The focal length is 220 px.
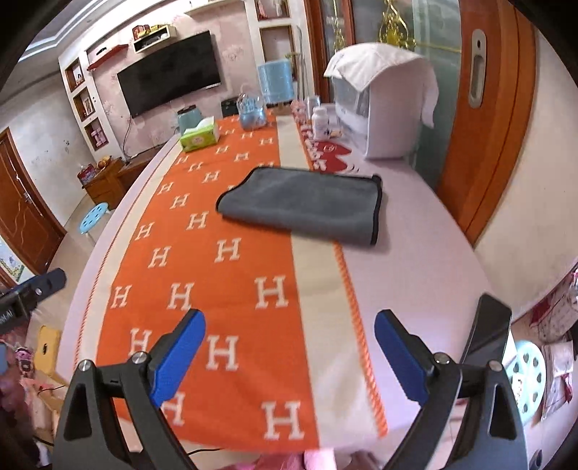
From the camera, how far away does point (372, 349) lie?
23.7 cm

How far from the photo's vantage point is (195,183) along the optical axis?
0.534m

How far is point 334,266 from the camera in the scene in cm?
32.1

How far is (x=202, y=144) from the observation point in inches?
27.07

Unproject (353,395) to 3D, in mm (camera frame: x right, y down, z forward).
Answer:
(72, 167, 203)

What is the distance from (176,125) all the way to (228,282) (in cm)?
245.1

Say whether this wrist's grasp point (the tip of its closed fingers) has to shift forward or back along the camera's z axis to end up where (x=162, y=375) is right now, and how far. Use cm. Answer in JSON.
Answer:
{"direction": "back", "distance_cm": 6.7}

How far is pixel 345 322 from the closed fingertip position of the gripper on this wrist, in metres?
0.163

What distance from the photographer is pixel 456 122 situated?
296mm

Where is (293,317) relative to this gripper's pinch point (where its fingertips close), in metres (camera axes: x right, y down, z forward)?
(0.004, 0.053, 0.149)

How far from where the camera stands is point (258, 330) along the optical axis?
0.889ft

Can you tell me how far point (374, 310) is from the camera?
0.885 ft

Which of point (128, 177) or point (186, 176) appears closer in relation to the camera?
point (186, 176)

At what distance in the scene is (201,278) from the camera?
335mm

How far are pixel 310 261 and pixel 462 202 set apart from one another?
0.331 meters

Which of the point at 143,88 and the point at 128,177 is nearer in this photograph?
the point at 143,88

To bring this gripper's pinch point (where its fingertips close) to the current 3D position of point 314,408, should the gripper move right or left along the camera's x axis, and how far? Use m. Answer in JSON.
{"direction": "right", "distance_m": 0.026}

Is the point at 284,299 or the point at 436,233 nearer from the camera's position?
the point at 284,299

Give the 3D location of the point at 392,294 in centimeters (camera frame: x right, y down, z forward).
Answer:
(14.3, 6.4, 28.1)

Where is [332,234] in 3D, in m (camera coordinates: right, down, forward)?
(0.068, -0.022, 0.346)

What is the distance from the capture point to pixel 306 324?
27.0 centimetres

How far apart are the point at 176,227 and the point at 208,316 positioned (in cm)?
23.5

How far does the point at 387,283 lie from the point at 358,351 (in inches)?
4.22

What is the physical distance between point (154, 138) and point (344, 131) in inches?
95.05

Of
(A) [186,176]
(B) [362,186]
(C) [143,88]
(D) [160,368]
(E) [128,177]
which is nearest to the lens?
(D) [160,368]

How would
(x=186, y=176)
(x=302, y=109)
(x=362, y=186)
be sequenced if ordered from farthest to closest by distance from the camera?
(x=302, y=109) > (x=186, y=176) > (x=362, y=186)

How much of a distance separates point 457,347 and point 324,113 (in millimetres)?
627
